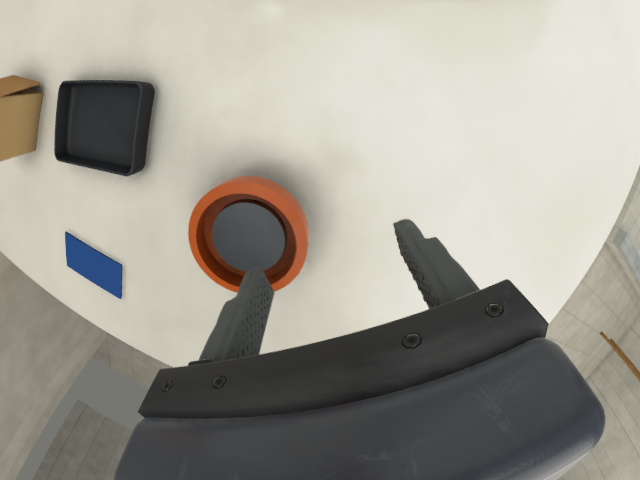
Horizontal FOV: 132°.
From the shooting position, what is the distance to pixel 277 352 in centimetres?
6.9

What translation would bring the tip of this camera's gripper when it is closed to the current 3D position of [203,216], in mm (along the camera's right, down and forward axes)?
(-98, -30, 50)

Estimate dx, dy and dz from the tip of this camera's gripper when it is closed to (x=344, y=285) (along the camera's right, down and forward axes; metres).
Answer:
(0.020, 0.036, 0.132)

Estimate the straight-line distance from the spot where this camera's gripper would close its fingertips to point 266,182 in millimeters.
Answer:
81

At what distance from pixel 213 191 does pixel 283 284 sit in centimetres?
9.1

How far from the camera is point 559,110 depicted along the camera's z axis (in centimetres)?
19.8

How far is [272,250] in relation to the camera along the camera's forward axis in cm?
21.7

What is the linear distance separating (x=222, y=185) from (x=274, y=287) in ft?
0.297

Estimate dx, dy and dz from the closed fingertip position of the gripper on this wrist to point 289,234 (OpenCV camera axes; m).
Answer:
(-0.030, -0.016, 0.064)

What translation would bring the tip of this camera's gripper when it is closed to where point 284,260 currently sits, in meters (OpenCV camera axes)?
(-0.035, 0.006, 0.073)

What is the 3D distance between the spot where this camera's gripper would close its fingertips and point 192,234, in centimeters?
11.7

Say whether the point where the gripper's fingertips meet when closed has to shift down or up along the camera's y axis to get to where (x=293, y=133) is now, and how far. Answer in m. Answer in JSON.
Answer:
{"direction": "up", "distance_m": 0.102}

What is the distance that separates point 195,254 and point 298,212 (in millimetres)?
92

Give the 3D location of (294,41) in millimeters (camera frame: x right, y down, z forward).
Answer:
(-21, -166, 191)

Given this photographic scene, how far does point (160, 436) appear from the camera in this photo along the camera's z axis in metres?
0.049

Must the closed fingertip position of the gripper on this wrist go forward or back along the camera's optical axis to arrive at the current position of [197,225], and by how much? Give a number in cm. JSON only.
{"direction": "forward", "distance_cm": 4.3}

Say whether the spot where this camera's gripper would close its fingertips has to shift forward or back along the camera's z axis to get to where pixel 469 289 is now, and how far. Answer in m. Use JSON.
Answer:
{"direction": "back", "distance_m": 0.076}

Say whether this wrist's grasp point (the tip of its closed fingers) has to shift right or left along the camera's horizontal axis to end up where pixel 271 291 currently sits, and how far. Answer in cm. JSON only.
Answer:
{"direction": "left", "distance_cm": 3.4}

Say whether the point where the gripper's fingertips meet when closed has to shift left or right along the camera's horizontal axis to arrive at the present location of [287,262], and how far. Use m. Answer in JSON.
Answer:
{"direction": "left", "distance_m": 0.033}

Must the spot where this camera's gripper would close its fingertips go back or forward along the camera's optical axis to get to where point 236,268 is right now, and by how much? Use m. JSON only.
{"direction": "forward", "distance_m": 0.069}
